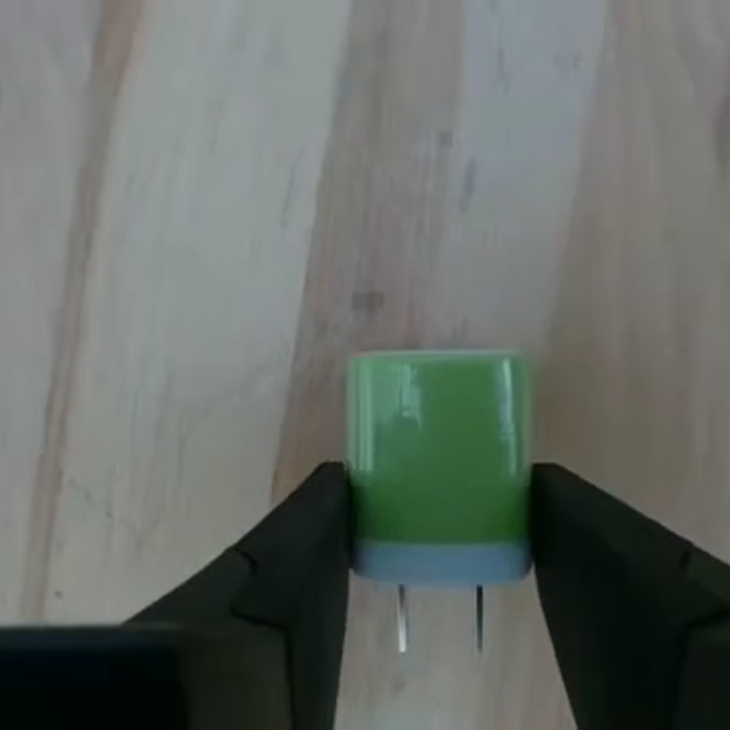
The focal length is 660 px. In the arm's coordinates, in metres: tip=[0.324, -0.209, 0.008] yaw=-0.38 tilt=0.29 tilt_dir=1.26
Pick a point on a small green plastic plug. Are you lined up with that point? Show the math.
Small green plastic plug: at (434, 467)
Where the gripper would land: (434, 486)
Offset right in the image: about -0.002 m
Offset up in the image: about 0.007 m
Image right, in the arm's axes = (cos(yaw), sin(yaw)) = (cos(-0.38), sin(-0.38)) = (0.929, -0.371)
Image up, in the arm's axes = (-sin(yaw), cos(yaw)) = (0.371, 0.929)
Move = offset right * image right + offset up * image up = -0.002 * (0.929, -0.371) + 0.007 * (0.371, 0.929) = (0.001, 0.007) m
Goal = tip + move = (0.324, -0.209) + (0.001, 0.007) = (0.325, -0.202) m
Distance to move = sqrt(0.001^2 + 0.007^2) = 0.007 m
Lined up (within 0.02 m)? 0.007 < 0.02, so yes
